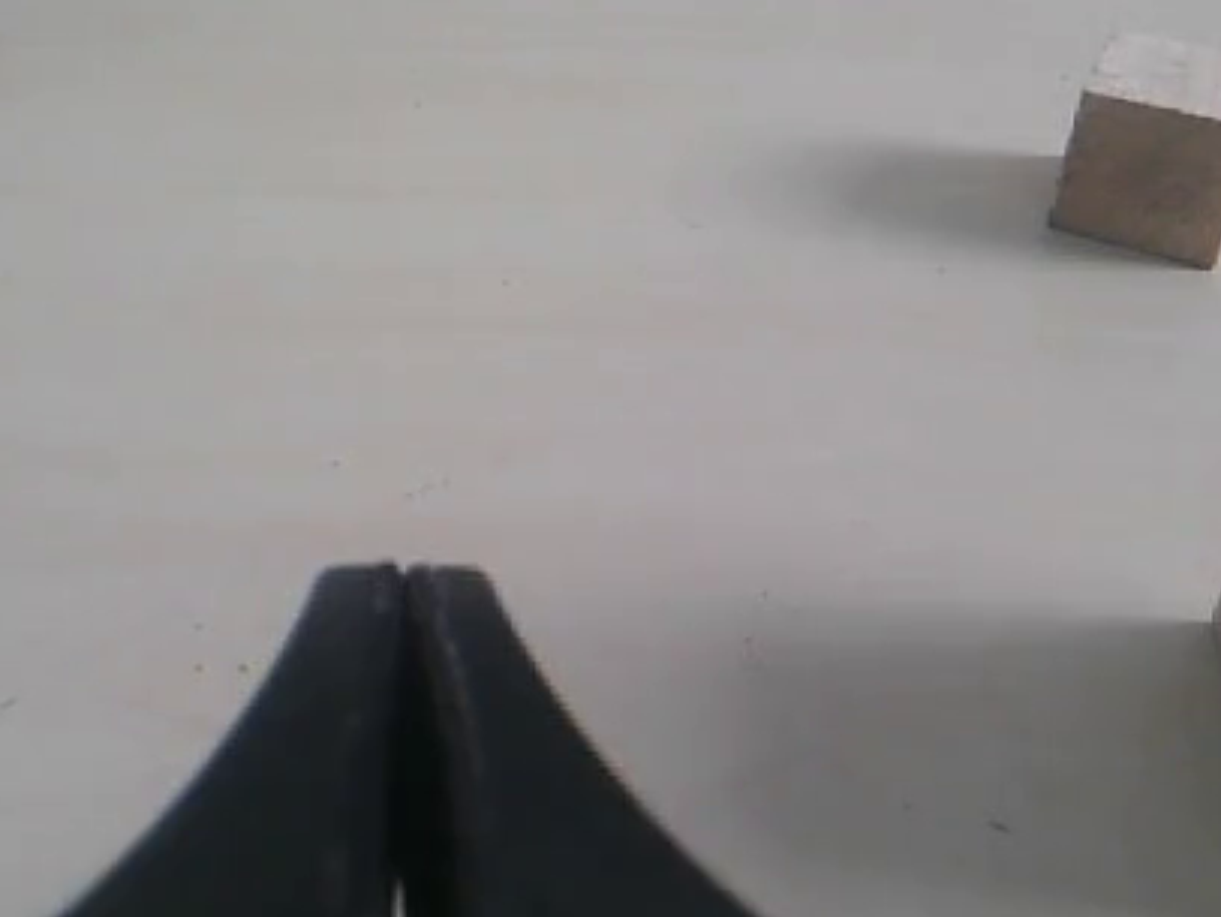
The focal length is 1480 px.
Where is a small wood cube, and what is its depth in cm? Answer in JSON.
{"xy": [1171, 109], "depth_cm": 43.8}
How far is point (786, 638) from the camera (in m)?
0.341
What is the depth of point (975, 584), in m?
0.354
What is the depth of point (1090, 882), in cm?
29.1
